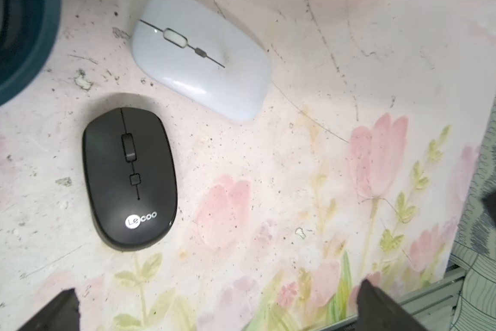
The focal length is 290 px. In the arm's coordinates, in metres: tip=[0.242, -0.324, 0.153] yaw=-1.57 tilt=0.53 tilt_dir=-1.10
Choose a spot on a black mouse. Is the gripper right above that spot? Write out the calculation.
Black mouse: at (127, 151)
Where the gripper would land: (140, 186)
Error right in the picture ≈ -0.006 m
Error up in the picture ≈ 0.022 m
Picture right, in the arm's axes = (cos(yaw), sin(yaw)) = (cos(-1.57), sin(-1.57)) = (0.001, -1.000)
Picture up, in the arm's axes = (-sin(yaw), cos(yaw)) = (1.000, 0.001)
Move = error right * picture right + error up * picture up = -0.006 * (0.001, -1.000) + 0.022 * (1.000, 0.001) = (0.022, 0.006) m
New position = tip + move = (0.242, -0.324) + (0.022, 0.006) = (0.264, -0.318) m
Length of the move = sqrt(0.022^2 + 0.006^2) = 0.023 m
Lined up (within 0.02 m)? 0.023 >= 0.02, so no
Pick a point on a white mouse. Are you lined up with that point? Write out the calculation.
White mouse: at (192, 51)
Where the gripper would land: (140, 186)
Error right in the picture ≈ 0.039 m
Error up in the picture ≈ 0.081 m
Picture right, in the arm's axes = (cos(yaw), sin(yaw)) = (cos(-1.57), sin(-1.57)) = (0.001, -1.000)
Picture up, in the arm's axes = (-sin(yaw), cos(yaw)) = (1.000, 0.001)
Move = error right * picture right + error up * picture up = 0.039 * (0.001, -1.000) + 0.081 * (1.000, 0.001) = (0.081, -0.039) m
New position = tip + move = (0.242, -0.324) + (0.081, -0.039) = (0.323, -0.363) m
Length of the move = sqrt(0.081^2 + (-0.039)^2) = 0.090 m
Lined up (within 0.02 m)? 0.090 >= 0.02, so no
